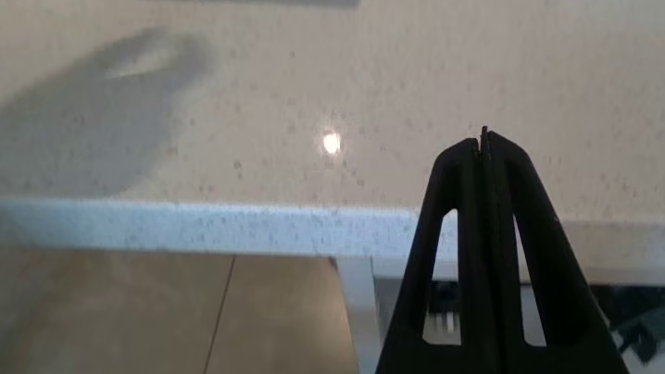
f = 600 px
Question: So how far away from us is the surface at (37,222) in this picture in millimetres? Tell me briefly.
Answer: It's about 301 mm away.

Question: So how far away from us is the surface at (595,63) in this picture in millimetres? Tell me briefly.
Answer: It's about 298 mm away.

Question: So how far away from us is the surface at (297,351) in this picture in millimetres? Tell me briefly.
Answer: It's about 1151 mm away.

Question: So how far away from us is the surface at (636,212) in this picture in millimetres? Tell me briefly.
Answer: It's about 246 mm away.

